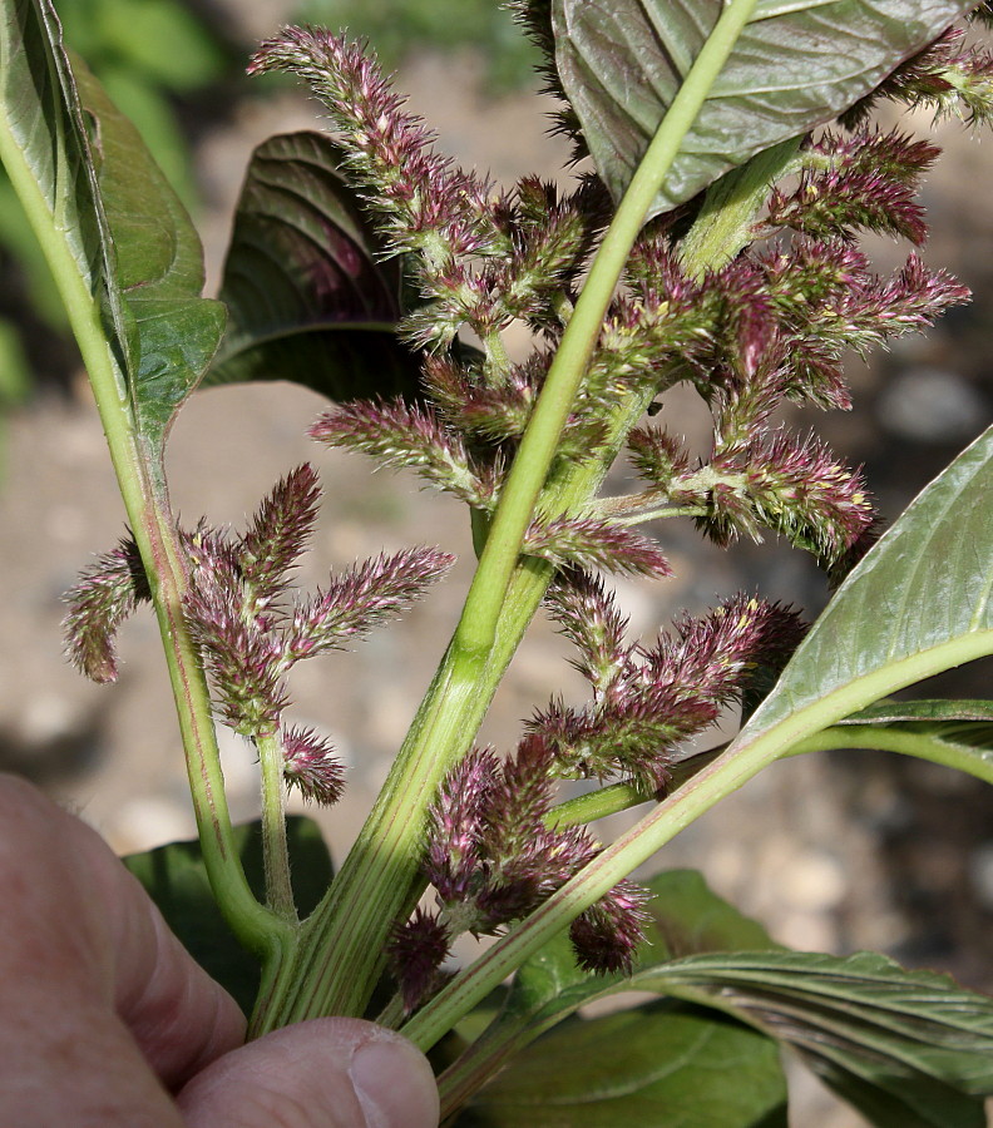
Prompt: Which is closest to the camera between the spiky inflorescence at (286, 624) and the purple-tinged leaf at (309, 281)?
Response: spiky inflorescence

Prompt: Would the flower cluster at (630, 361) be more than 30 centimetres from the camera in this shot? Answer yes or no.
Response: No.

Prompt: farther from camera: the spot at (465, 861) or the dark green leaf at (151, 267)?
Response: dark green leaf at (151, 267)

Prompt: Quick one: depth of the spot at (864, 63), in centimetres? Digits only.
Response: 22.4

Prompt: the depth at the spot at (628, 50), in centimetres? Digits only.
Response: 22.7

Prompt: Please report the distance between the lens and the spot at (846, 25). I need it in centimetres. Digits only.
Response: 22.5

